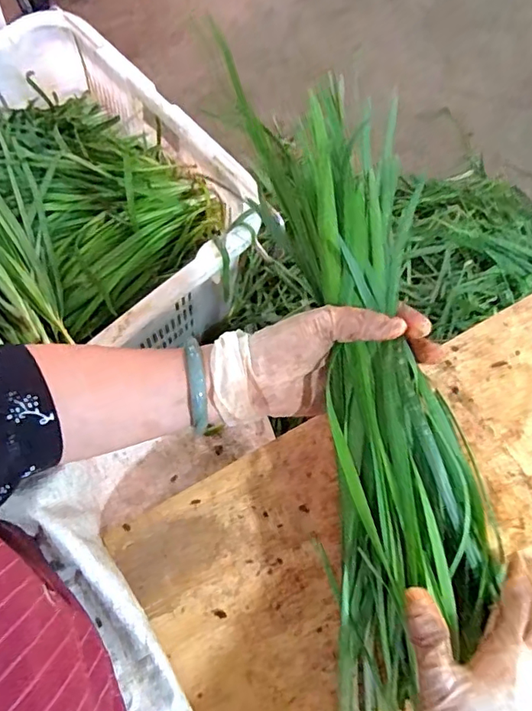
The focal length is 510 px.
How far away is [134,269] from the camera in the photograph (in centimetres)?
67.2

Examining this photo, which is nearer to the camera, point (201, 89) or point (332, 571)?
point (332, 571)

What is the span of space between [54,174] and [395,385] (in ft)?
1.883

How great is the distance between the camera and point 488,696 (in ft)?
0.851

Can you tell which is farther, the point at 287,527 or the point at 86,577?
the point at 287,527

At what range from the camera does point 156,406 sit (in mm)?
333

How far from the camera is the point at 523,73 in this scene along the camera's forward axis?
1330mm

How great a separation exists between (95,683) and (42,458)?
139 mm

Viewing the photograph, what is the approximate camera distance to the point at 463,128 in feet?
4.064

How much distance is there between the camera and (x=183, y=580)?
357 millimetres

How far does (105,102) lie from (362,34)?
78.6 centimetres

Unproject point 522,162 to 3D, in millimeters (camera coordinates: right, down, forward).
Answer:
(562, -413, 1223)

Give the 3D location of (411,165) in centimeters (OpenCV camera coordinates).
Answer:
(32.6, -42.0, 124.3)

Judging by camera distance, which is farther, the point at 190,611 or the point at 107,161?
the point at 107,161

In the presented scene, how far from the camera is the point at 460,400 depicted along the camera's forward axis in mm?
429

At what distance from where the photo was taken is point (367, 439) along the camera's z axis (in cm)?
33.2

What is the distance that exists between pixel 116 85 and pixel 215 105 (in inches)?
23.67

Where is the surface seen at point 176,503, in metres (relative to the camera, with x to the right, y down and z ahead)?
(-0.071, 0.117, 0.377)

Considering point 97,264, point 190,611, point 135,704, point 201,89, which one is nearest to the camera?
point 135,704

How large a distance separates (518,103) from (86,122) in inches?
39.90

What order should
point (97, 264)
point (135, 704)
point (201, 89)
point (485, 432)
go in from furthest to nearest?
1. point (201, 89)
2. point (97, 264)
3. point (485, 432)
4. point (135, 704)

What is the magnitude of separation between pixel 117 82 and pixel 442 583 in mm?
773

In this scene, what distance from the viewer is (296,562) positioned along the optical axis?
1.208ft
